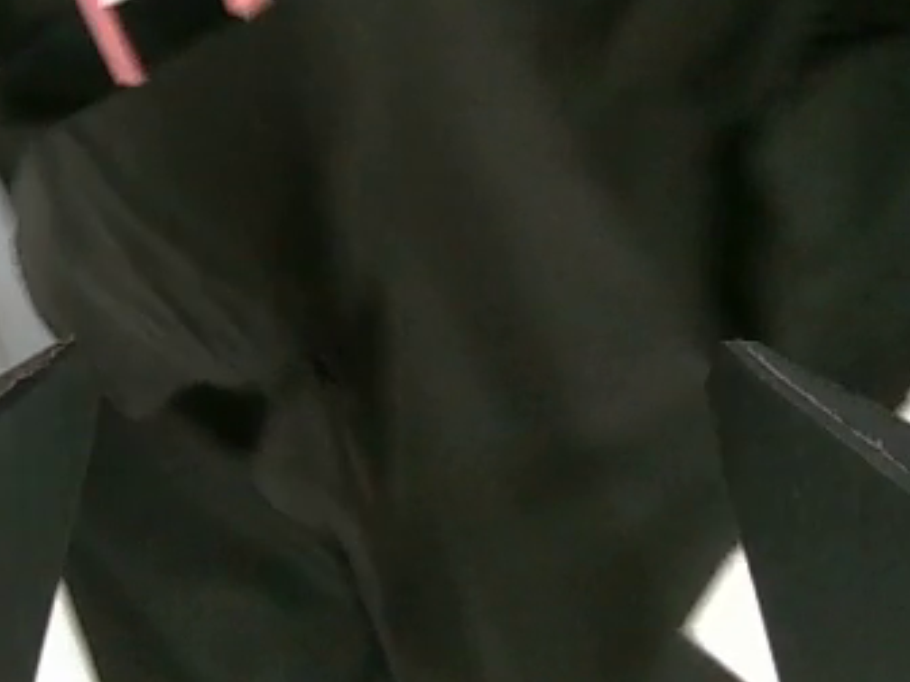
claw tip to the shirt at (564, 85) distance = 0.22 m
